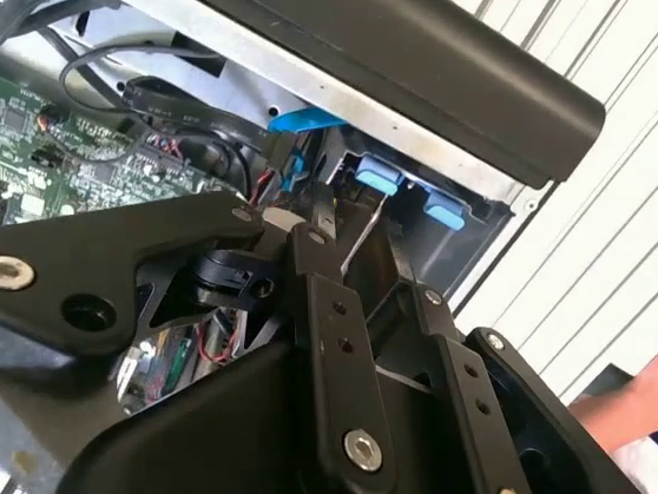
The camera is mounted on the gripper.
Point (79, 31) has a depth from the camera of 20 centimetres.
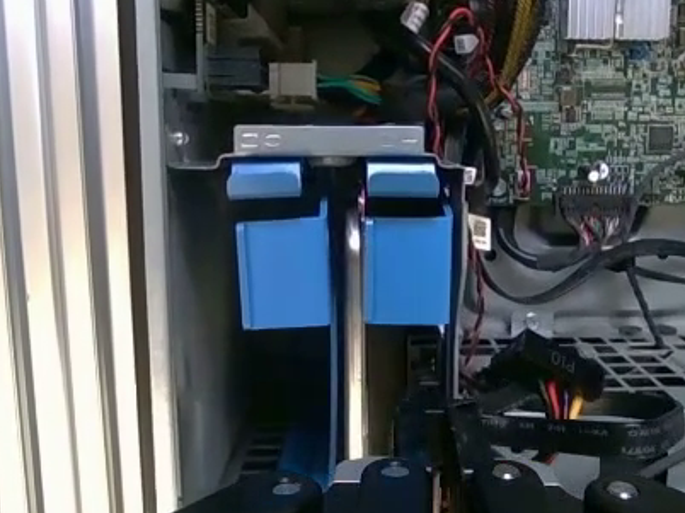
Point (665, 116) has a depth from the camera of 29 centimetres.
